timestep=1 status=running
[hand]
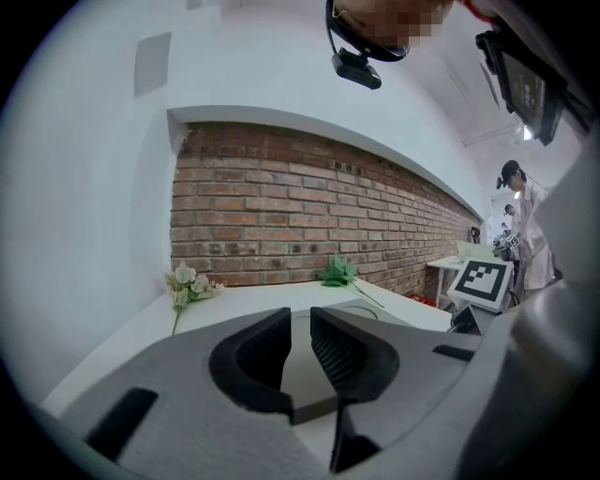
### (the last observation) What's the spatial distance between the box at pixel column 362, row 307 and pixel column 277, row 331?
10.3 inches

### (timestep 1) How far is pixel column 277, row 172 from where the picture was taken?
22.3 inches

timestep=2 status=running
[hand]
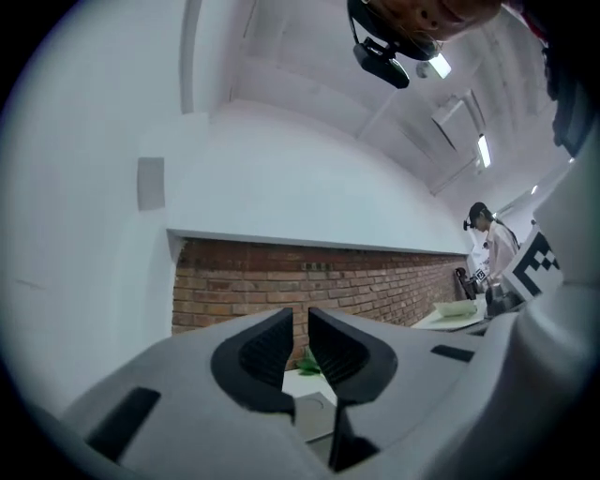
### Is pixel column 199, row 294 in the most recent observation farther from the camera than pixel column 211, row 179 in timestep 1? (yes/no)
yes

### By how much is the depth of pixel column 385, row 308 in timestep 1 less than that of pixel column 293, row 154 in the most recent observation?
26.6 inches

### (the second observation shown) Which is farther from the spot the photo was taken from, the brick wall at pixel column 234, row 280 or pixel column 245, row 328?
the brick wall at pixel column 234, row 280

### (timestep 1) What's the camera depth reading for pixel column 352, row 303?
11.8 inches

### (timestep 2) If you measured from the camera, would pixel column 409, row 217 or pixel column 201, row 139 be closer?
pixel column 201, row 139

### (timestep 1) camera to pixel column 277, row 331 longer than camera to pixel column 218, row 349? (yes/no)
yes

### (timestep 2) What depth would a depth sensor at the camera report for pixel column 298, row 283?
31.0 inches

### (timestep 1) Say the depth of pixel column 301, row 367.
5.4 inches

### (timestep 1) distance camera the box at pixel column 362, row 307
11.0 inches

